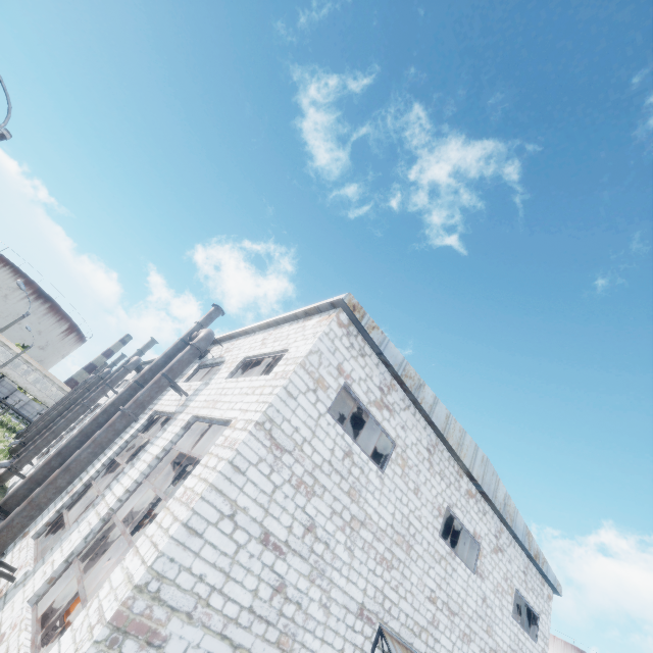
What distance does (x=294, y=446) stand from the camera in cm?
781

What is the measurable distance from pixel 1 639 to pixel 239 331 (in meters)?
10.0

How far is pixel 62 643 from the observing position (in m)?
5.38

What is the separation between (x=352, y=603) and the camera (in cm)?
819

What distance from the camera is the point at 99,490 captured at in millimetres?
10547

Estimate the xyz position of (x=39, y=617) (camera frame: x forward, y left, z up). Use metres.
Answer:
(6.92, 6.09, -6.18)

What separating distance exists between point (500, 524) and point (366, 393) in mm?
9695

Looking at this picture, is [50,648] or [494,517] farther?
[494,517]

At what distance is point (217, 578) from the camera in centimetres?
625

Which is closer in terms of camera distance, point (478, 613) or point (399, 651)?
point (399, 651)

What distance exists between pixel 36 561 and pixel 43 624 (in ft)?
6.48

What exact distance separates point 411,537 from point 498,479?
582cm

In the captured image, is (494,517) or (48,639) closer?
(48,639)

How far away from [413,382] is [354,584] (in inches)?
227

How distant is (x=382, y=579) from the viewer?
8961mm

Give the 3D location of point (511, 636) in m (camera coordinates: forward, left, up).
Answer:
(12.91, -7.32, -12.25)

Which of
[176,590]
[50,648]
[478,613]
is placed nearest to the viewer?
[176,590]

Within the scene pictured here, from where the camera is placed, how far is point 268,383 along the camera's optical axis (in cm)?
849

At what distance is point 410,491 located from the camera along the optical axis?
10320mm

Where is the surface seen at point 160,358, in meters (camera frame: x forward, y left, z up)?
(15.61, 7.93, -1.54)

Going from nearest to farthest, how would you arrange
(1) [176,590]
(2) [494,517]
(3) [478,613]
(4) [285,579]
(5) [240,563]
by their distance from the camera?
(1) [176,590] → (5) [240,563] → (4) [285,579] → (3) [478,613] → (2) [494,517]

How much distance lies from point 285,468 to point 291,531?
1.37 meters

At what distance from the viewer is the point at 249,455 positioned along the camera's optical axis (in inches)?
277
